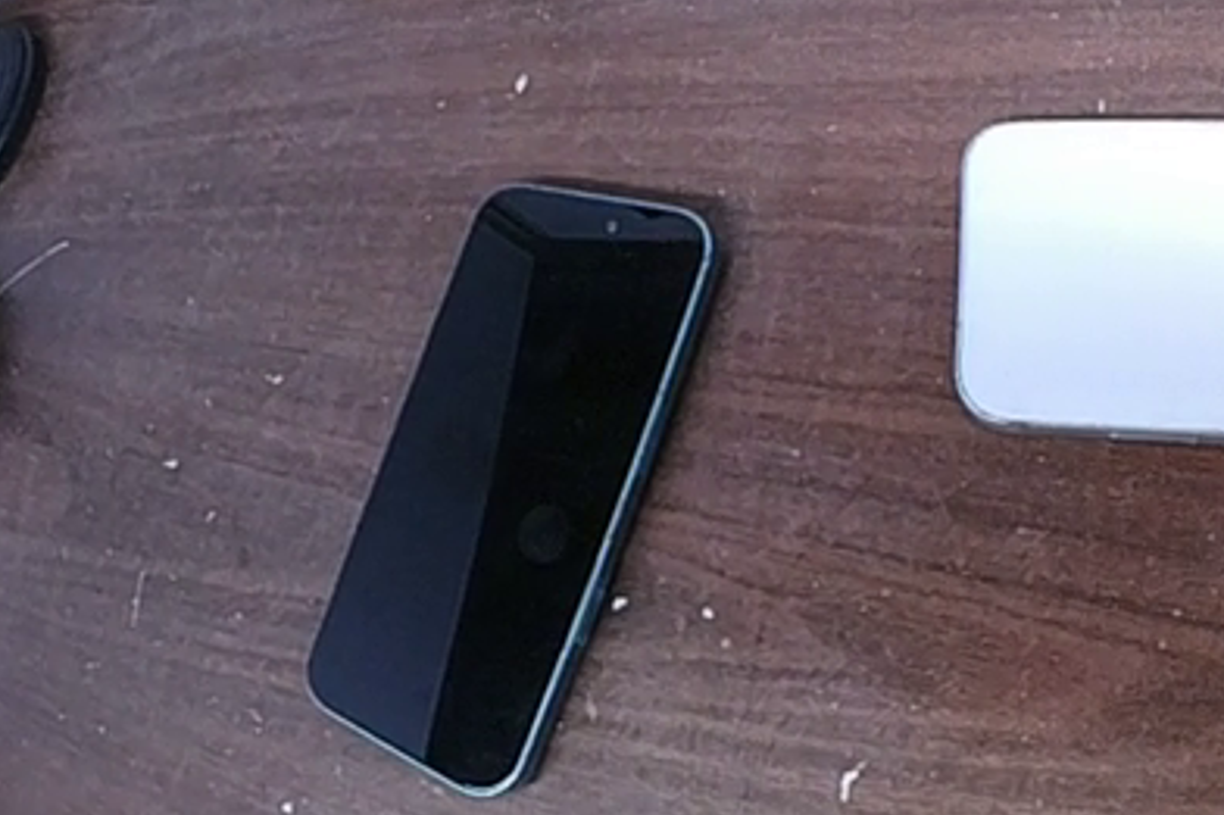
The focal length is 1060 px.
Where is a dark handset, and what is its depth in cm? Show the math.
Position in the image: (516, 479)
Opposite edges: (408, 759), (619, 195)
Size in the image = √((619 − 408)² + (759 − 195)²) = 602 px
True size ≈ 14.7 cm
Depth = focal length × true size ÷ size in the image = 1060 × 14.7 ÷ 602 = 25.9 cm
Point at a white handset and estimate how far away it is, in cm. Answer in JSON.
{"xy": [1209, 282], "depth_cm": 18.0}
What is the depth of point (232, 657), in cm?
29.6
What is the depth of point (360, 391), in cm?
29.6
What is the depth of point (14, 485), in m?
0.373
